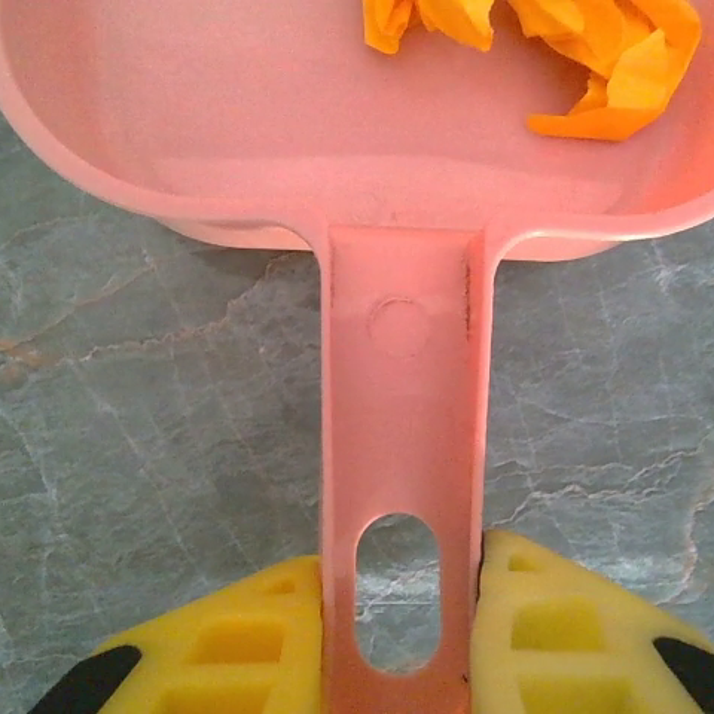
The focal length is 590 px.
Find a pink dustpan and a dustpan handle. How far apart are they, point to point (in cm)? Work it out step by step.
Pink dustpan: at (219, 118), depth ≈ 12.5 cm
Dustpan handle: at (406, 293), depth ≈ 8.7 cm
Difference in the image plane ≈ 5.7 cm
Depth difference = 12.5 - 8.7 = 3.8 cm
Distance = sqrt(difference in the image plane^2 + depth difference^2) = sqrt(5.7^2 + 3.8^2) = 6.9 cm
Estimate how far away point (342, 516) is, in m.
0.088
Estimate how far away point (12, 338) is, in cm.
12.6
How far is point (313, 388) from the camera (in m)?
0.134
